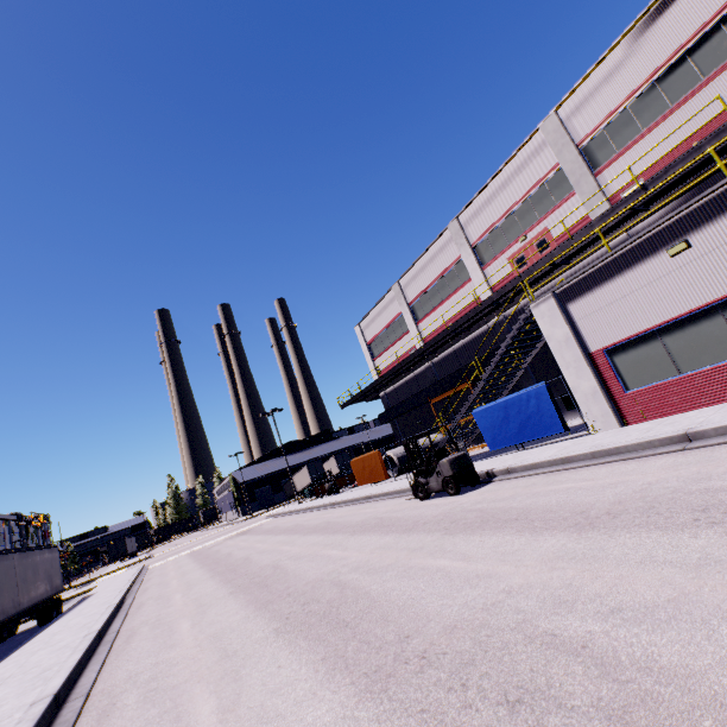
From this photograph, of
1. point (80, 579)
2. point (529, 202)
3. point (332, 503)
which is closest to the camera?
point (529, 202)

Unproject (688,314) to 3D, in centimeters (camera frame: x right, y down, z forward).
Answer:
(883, -134, 1023)

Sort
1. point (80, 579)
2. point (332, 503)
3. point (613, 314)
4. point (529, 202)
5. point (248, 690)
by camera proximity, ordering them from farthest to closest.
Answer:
point (80, 579), point (332, 503), point (529, 202), point (613, 314), point (248, 690)

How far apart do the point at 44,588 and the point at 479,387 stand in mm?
24858

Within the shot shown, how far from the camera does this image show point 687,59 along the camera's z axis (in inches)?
602

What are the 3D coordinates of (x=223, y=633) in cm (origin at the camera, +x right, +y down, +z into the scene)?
(-253, 492, 690)

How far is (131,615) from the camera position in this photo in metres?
12.2

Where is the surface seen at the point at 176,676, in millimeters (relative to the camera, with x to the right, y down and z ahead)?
(-2809, 4712, 5709)

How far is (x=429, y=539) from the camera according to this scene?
26.4ft

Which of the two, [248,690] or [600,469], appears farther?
[600,469]

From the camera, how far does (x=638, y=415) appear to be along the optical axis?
11.6 metres

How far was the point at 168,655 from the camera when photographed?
271 inches

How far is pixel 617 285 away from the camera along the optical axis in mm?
11526

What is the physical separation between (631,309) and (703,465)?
6416mm

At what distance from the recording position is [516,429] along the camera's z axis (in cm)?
1535

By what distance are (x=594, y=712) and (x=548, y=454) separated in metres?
10.1

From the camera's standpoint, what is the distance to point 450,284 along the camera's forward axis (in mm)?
28066

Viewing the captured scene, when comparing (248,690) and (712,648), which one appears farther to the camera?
(248,690)

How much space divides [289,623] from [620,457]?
7813 mm

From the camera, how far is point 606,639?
306cm

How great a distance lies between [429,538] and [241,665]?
4.27 meters

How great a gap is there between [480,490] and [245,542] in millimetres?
16813

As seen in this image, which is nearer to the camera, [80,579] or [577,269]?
[577,269]
